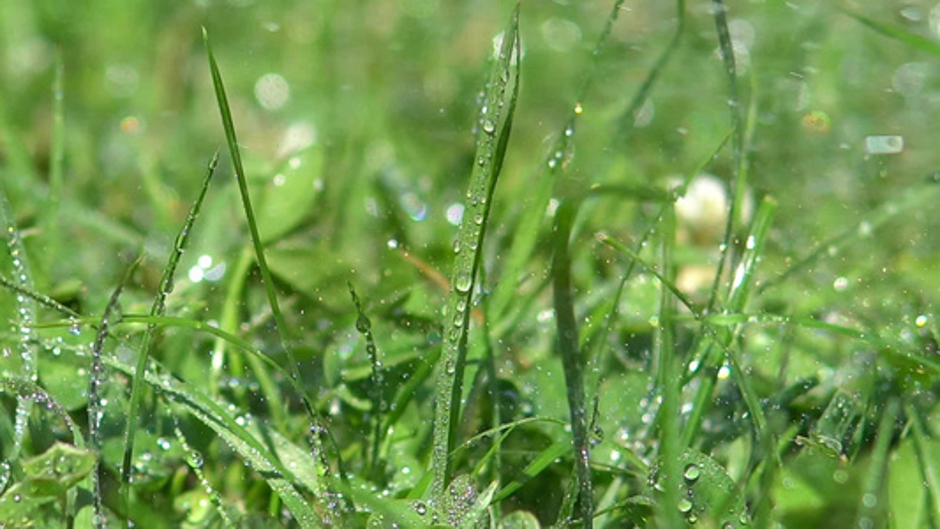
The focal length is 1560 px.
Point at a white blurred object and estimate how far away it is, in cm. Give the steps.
Location: (706, 210)
Edges: (686, 238), (723, 182)
Apparent size = sqrt((723 - 686)^2 + (238 - 182)^2) = 67 px
True size: about 1.7 cm
Distance = focal length * true size / apparent size = 1560 * 1.7 / 67 = 39.6 cm
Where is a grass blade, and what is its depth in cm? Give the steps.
Location: (267, 272)
Edges: (203, 29), (334, 512)
Apparent size = sqrt((334 - 203)^2 + (512 - 29)^2) = 500 px
True size: about 8.3 cm
Distance = focal length * true size / apparent size = 1560 * 8.3 / 500 = 25.9 cm
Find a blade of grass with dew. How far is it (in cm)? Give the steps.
Location: (471, 245)
Edges: (436, 503), (517, 6)
Apparent size = sqrt((517 - 436)^2 + (503 - 6)^2) = 504 px
True size: about 8.1 cm
Distance = focal length * true size / apparent size = 1560 * 8.1 / 504 = 25.1 cm
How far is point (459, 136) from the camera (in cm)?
41.7
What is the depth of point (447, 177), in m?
0.399
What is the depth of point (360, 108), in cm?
45.1
